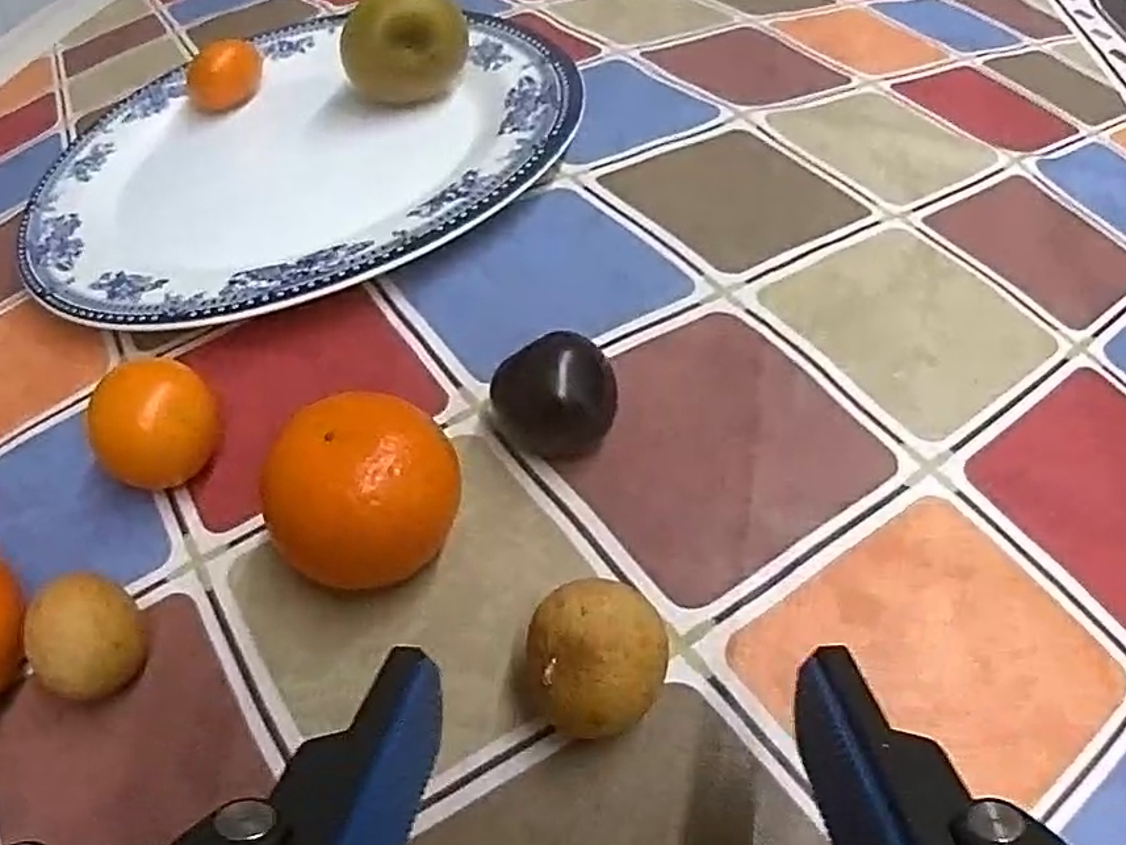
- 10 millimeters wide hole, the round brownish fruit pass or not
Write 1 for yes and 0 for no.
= 0
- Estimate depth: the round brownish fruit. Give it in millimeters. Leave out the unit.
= 131
